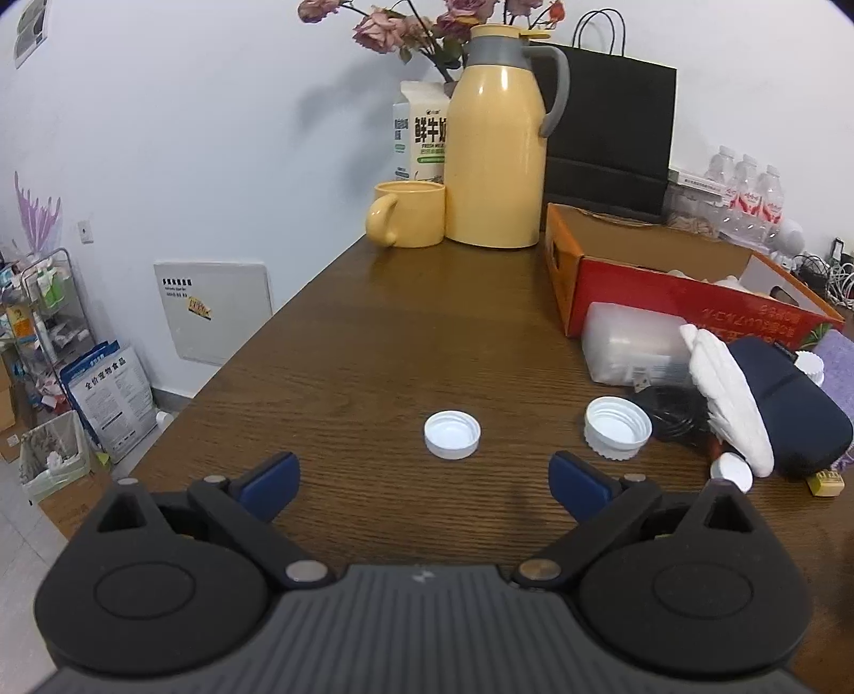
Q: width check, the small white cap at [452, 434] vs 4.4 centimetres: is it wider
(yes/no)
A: No.
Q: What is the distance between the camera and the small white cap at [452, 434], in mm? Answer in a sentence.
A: The estimated depth of the small white cap at [452, 434] from the camera is 208 millimetres.
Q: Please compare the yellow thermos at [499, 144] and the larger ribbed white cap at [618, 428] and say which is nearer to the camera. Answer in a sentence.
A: Depth-wise, of the yellow thermos at [499, 144] and the larger ribbed white cap at [618, 428], the nearer is the larger ribbed white cap.
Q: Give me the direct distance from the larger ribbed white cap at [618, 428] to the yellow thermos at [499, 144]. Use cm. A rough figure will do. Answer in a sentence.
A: The direct distance between the larger ribbed white cap at [618, 428] and the yellow thermos at [499, 144] works out to 38 centimetres.
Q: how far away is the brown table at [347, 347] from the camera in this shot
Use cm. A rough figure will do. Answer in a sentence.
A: The brown table at [347, 347] sits 30 centimetres from the camera.
